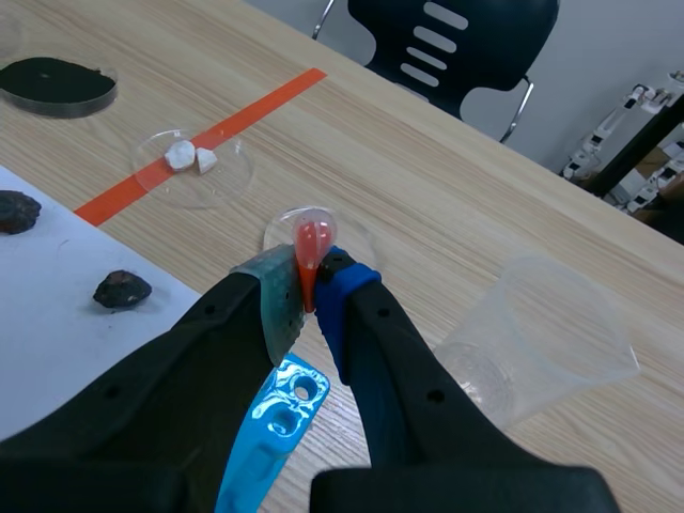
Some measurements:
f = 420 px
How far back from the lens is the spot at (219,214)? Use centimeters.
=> Roughly 30.9 cm.
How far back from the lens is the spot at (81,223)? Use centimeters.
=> Roughly 26.9 cm.
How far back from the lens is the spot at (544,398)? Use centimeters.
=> Roughly 21.3 cm.
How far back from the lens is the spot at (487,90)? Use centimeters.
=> Roughly 149.3 cm.
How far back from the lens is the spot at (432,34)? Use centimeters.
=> Roughly 96.3 cm.
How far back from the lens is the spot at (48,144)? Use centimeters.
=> Roughly 30.1 cm.
